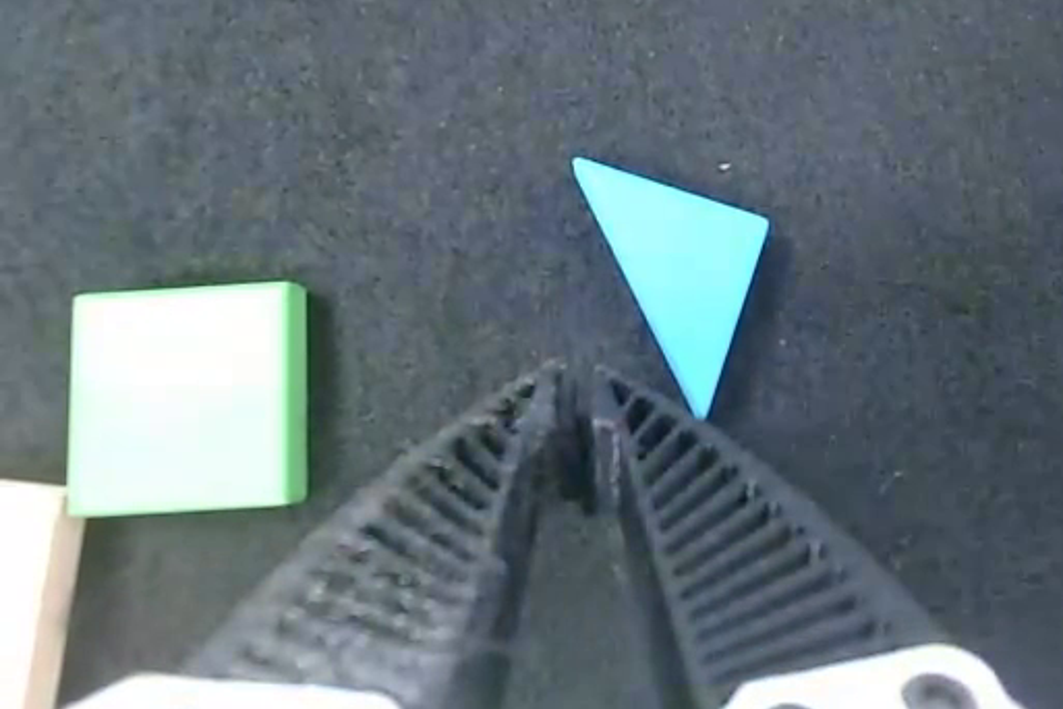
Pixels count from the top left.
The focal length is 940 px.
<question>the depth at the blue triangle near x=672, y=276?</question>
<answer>15.2 cm</answer>
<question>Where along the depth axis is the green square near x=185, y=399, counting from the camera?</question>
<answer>15.1 cm</answer>
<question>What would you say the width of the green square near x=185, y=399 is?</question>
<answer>3.7 cm</answer>
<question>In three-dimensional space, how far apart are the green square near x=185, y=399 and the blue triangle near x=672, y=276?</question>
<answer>8.0 cm</answer>
